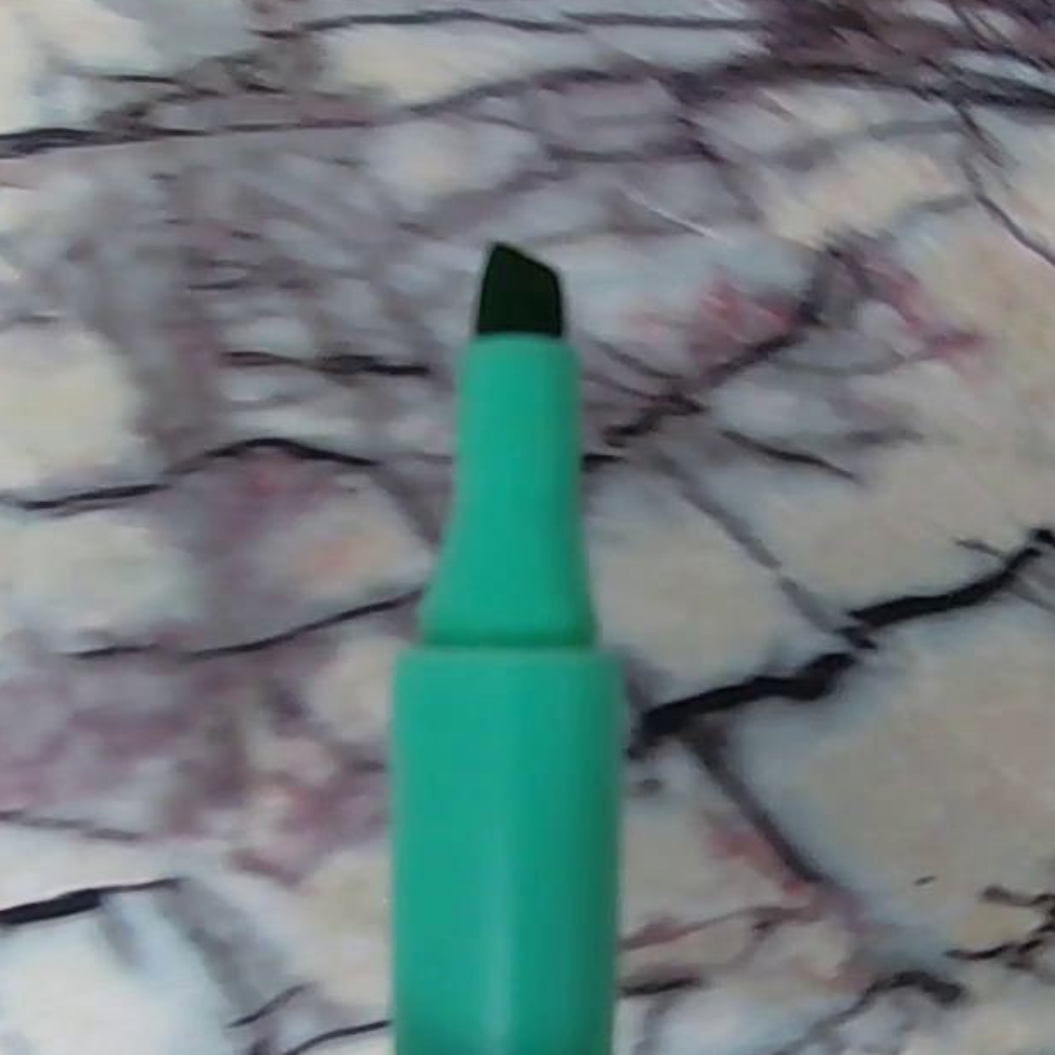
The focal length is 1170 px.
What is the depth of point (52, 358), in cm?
20.3
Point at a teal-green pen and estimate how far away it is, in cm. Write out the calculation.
Position in the image: (506, 689)
Endpoints: (394, 833), (617, 833)
Apparent span = 617 - 394 = 223 px
Physical span ≈ 1.2 cm
Distance = focal length × physical span / apparent span = 1170 × 1.2 / 223 = 6.3 cm
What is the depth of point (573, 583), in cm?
6.6
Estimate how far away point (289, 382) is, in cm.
19.9
